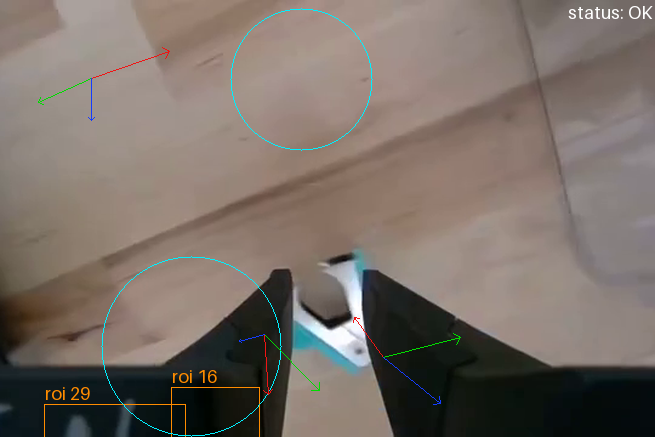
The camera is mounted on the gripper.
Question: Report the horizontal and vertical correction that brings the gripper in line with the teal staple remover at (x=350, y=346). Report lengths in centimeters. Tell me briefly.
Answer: Needs 1.5cm to the right and 5.7cm down to point at the teal staple remover at (x=350, y=346).

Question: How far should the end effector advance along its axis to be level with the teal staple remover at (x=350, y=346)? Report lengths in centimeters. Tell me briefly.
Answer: 5.1cm or so.

